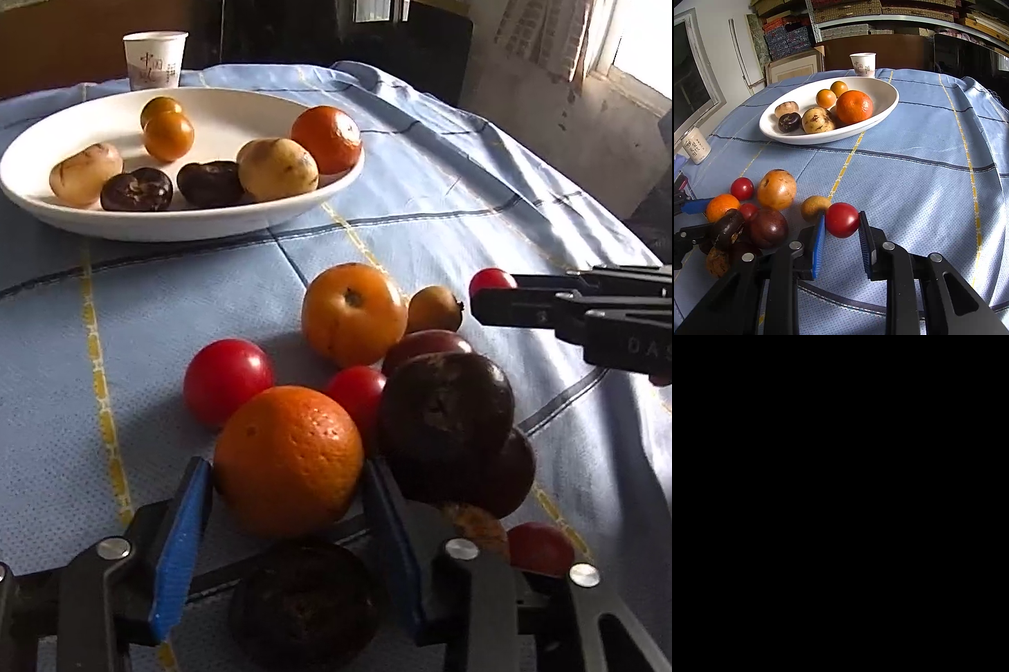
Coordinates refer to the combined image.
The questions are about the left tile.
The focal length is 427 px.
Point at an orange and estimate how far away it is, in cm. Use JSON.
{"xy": [289, 458], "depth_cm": 10.8}
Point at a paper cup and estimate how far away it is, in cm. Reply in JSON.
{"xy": [154, 60], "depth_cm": 35.2}
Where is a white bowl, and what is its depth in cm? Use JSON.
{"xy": [49, 214], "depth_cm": 18.0}
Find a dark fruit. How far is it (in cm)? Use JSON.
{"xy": [443, 422], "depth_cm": 11.6}
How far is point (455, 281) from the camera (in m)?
0.242
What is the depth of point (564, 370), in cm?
20.5
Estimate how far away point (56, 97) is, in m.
0.405
